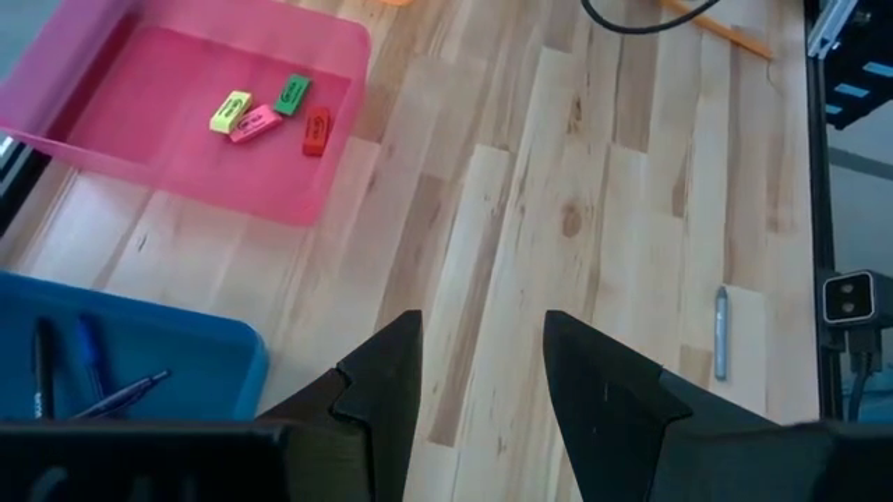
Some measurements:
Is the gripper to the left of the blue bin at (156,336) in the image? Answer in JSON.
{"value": false}
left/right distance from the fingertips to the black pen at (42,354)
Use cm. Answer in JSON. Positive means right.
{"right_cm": -32.1}
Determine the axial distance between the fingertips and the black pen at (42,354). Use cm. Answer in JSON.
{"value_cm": 19.7}
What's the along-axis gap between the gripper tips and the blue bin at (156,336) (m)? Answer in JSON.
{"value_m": 0.218}
